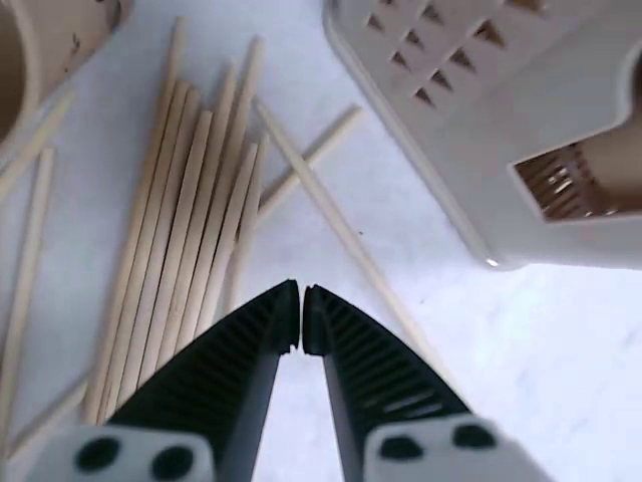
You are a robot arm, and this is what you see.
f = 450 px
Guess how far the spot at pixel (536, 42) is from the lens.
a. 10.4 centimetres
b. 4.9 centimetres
a
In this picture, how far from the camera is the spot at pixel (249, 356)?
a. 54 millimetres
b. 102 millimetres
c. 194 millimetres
b
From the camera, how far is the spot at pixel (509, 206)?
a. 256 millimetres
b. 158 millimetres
b
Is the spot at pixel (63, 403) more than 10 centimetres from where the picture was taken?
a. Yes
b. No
a
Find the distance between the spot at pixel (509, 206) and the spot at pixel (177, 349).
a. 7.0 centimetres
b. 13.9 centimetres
b
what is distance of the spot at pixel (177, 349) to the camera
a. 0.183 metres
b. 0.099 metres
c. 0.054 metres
a
